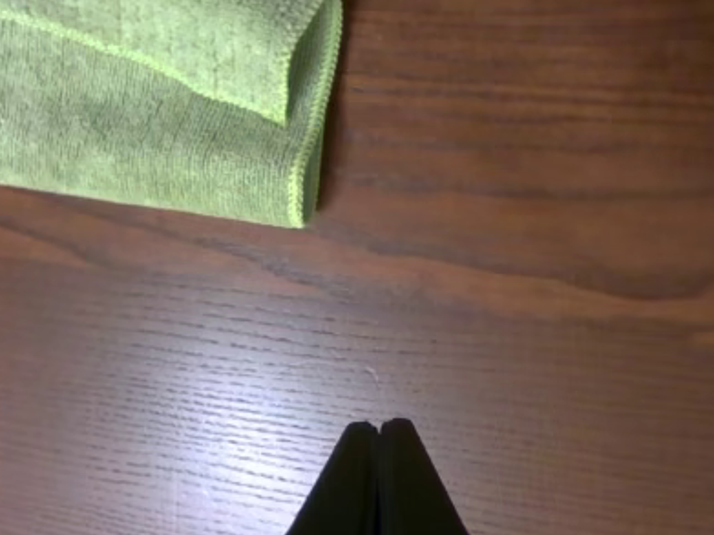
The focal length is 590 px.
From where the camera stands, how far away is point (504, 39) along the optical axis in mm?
213

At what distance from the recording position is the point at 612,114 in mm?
211

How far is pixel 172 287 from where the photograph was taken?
25.4 cm

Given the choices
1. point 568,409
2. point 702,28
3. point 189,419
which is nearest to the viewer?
point 702,28

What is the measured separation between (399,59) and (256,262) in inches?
3.87

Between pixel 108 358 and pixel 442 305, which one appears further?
pixel 108 358

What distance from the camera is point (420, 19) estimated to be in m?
0.22

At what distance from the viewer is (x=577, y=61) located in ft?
0.69

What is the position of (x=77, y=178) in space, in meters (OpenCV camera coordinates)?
(-0.110, -0.035, 0.235)

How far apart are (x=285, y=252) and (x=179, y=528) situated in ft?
0.45

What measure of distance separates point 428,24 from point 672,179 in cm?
10.6

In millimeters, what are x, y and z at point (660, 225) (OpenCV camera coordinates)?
(111, -15, 214)

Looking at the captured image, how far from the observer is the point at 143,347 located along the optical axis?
26.1 centimetres

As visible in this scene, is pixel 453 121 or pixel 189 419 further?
pixel 189 419

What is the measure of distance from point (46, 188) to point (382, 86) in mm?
143

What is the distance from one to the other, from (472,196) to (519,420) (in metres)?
0.09

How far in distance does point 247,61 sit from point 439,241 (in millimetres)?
97

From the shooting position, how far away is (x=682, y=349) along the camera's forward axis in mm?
219

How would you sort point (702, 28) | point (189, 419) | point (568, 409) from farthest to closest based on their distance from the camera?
1. point (189, 419)
2. point (568, 409)
3. point (702, 28)

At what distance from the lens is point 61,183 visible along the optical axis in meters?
0.24

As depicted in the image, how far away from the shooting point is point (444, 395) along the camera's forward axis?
239 mm

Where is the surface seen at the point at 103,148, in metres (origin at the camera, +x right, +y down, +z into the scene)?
(-0.097, -0.046, 0.228)

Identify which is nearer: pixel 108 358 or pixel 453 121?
pixel 453 121
